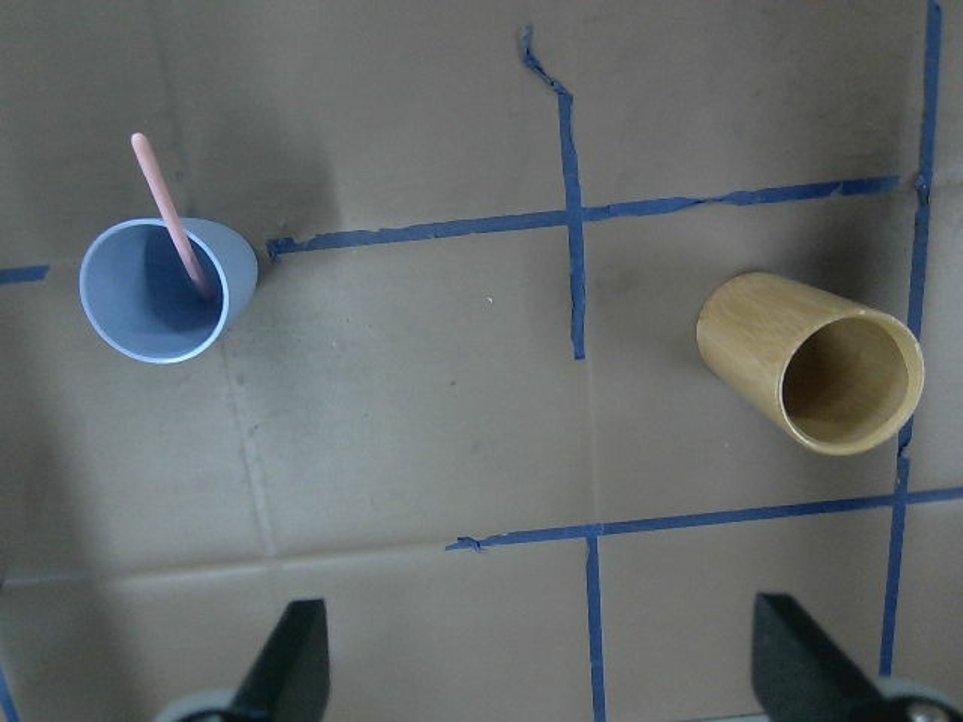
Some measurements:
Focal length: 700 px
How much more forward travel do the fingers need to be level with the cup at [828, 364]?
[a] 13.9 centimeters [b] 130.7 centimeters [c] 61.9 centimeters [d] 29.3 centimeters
[d] 29.3 centimeters
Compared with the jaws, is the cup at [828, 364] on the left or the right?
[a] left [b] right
[b] right
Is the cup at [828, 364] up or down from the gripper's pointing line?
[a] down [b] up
[b] up
